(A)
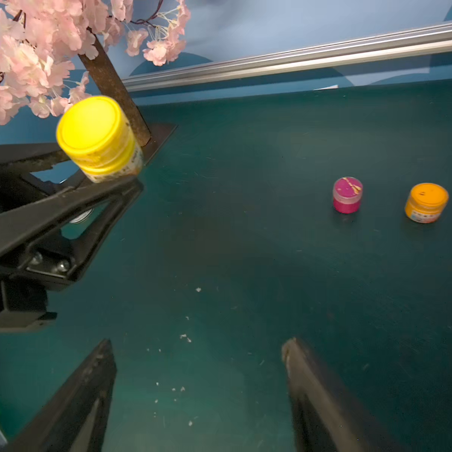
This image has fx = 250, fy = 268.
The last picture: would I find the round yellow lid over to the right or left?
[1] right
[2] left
1
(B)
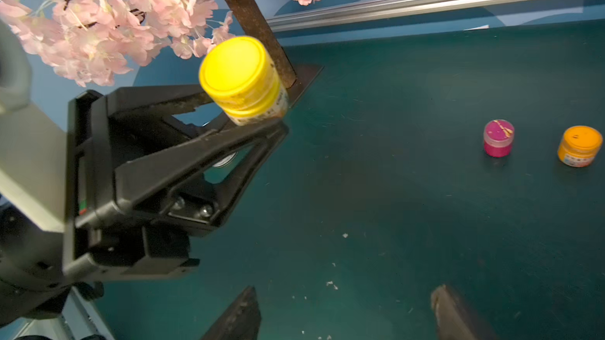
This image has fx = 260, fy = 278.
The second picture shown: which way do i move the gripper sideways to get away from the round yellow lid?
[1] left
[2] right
1
